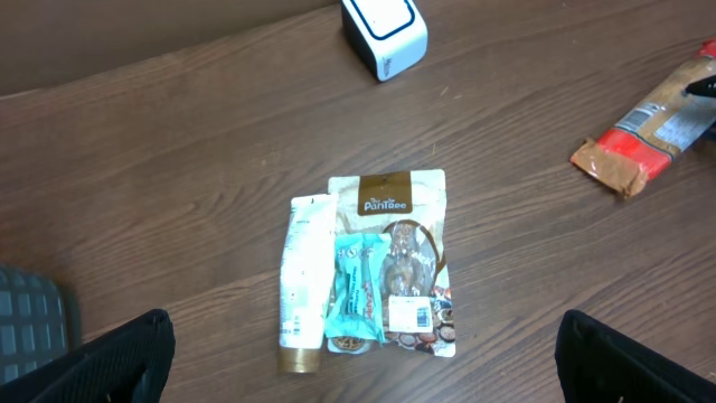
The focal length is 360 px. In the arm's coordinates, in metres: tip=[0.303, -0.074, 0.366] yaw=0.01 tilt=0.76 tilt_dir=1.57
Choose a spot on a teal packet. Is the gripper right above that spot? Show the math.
Teal packet: at (354, 320)
Going straight down, the gripper lands at: (353, 320)
Offset right in the image ≈ 0.001 m
Offset up in the image ≈ -0.001 m
Image right, in the arm's axes = (cos(yaw), sin(yaw)) = (cos(0.01), sin(0.01)) = (1.000, 0.010)
Image up, in the arm's axes = (-sin(yaw), cos(yaw)) = (-0.010, 1.000)
Move = offset right × image right + offset up × image up = 0.001 × (1.000, 0.010) + (-0.001) × (-0.010, 1.000) = (0.001, -0.001) m
Goal = tip + move = (0.303, -0.074) + (0.001, -0.001) = (0.304, -0.075) m
Length of the move = √(0.001² + (-0.001)²) = 0.001 m
Lined up (within 0.02 m)? 0.001 < 0.02, so yes
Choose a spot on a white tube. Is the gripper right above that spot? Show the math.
White tube: at (307, 262)
Going straight down, the gripper lands at: (353, 320)
Offset right in the image ≈ -0.057 m
Offset up in the image ≈ 0.067 m
Image right, in the arm's axes = (cos(yaw), sin(yaw)) = (cos(0.01), sin(0.01)) = (1.000, 0.010)
Image up, in the arm's axes = (-sin(yaw), cos(yaw)) = (-0.010, 1.000)
Move = offset right × image right + offset up × image up = -0.057 × (1.000, 0.010) + 0.067 × (-0.010, 1.000) = (-0.058, 0.066) m
Goal = tip + move = (0.303, -0.074) + (-0.058, 0.066) = (0.245, -0.008) m
Length of the move = √((-0.058)² + 0.066²) = 0.088 m
Lined up (within 0.02 m)? 0.088 ≥ 0.02, so no
